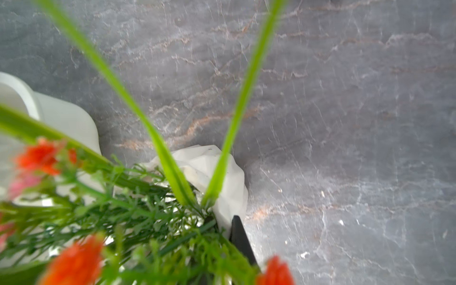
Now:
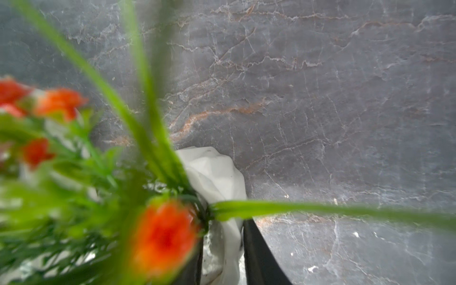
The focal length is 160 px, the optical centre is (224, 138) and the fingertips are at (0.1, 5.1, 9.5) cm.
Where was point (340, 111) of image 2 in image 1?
[324, 115]
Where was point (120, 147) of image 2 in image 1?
[129, 150]
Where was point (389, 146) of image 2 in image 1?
[366, 144]
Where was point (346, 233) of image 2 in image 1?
[333, 222]
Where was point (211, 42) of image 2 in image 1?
[212, 56]
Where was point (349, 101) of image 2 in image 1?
[331, 107]
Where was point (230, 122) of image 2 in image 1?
[230, 126]
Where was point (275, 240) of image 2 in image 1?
[271, 230]
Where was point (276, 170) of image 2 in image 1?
[271, 168]
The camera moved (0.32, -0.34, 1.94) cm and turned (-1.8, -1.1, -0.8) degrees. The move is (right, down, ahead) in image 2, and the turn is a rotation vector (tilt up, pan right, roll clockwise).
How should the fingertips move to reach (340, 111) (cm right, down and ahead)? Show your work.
In image 1: (324, 115)
Lens distortion: small
Corrected for the turn = (324, 115) rotated by (1.8, 1.1, 0.8) degrees = (329, 111)
Shift in x = 329 - 340 = -11 px
Pixels from centre = 329 - 224 = 105 px
Depth = (focal length · move right - pixels from centre · move ahead) / shift = (160 · 0.32 - 105 · 1.94) / (-11) = (51.2 - 203.7) / (-11) = -152.5 / (-11) = 13.9 cm
Right of the camera ≈ 10.2 cm
Down from the camera ≈ -2.2 cm
Offset = (right, down, depth) - fingertips = (10.2, -2.2, 13.9) - (0.1, 5.1, 9.5) = (10.1, -7.3, 4.4) cm
Between the fingers? no
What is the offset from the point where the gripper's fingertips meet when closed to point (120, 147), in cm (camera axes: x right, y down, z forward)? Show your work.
In image 1: (129, 150)
Lens distortion: small
Corrected for the turn = (129, 150) rotated by (1.8, 1.1, 0.8) degrees = (133, 144)
Shift in x = 133 - 120 = 13 px
Pixels from centre = 133 - 224 = -91 px
Depth = (focal length · move right - pixels from centre · move ahead) / shift = (160 · 0.32 - (-91) · 1.94) / 13 = (51.2 - (-176.54)) / 13 = 227.74 / 13 = 17.5 cm
Right of the camera ≈ -11.4 cm
Down from the camera ≈ 0.8 cm
Offset = (right, down, depth) - fingertips = (-11.4, 0.8, 17.5) - (0.1, 5.1, 9.5) = (-11.5, -4.3, 8.0) cm
Between the fingers? no
